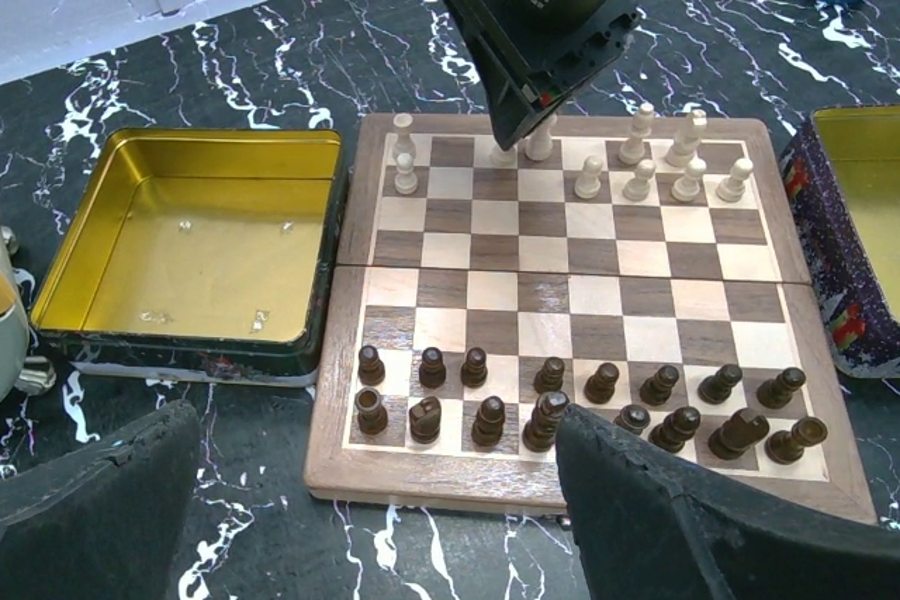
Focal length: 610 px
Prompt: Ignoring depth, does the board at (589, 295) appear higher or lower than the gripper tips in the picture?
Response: higher

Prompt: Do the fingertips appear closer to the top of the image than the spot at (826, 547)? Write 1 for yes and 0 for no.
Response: 1

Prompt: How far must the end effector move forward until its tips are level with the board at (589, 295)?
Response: 175 mm

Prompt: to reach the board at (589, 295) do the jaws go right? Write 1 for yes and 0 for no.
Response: 1

